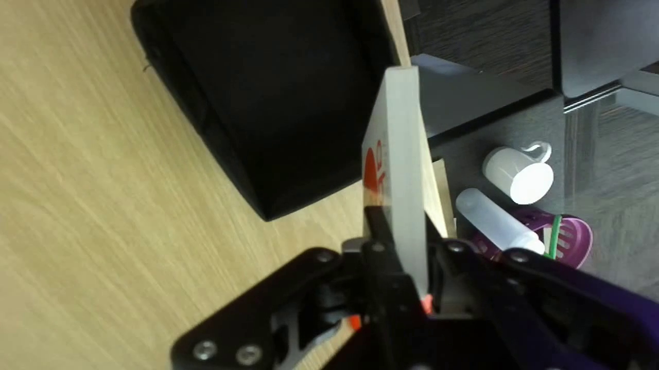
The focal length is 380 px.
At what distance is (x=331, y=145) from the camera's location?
33.3 cm

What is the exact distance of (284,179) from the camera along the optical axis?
310 mm

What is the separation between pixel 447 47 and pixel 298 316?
1.23 metres

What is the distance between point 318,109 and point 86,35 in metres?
0.17

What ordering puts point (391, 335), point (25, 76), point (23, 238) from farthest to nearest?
point (23, 238) > point (25, 76) > point (391, 335)

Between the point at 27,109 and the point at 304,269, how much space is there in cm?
27.9

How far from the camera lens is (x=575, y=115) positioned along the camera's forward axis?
143.0cm

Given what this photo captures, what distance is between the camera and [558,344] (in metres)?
0.08

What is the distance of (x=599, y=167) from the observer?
62.21 inches

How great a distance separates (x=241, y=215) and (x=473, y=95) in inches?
22.69

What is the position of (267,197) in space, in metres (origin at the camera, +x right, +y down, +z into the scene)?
(-0.048, 0.008, 0.293)

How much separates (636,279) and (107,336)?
2.50 meters

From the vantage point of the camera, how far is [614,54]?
42.7 centimetres

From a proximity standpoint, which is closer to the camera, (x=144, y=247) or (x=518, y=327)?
(x=518, y=327)

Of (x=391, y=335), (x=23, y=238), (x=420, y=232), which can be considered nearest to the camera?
(x=391, y=335)

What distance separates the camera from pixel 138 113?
0.963 ft

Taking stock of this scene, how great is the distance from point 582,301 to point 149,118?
29.8cm

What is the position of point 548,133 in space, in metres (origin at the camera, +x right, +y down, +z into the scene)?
(0.385, -0.093, 0.666)

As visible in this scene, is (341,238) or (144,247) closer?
(144,247)

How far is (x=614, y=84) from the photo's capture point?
1412 millimetres

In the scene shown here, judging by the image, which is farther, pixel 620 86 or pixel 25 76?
pixel 620 86

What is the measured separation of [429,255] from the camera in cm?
13.7

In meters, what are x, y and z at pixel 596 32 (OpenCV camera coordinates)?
(0.288, -0.167, 0.409)
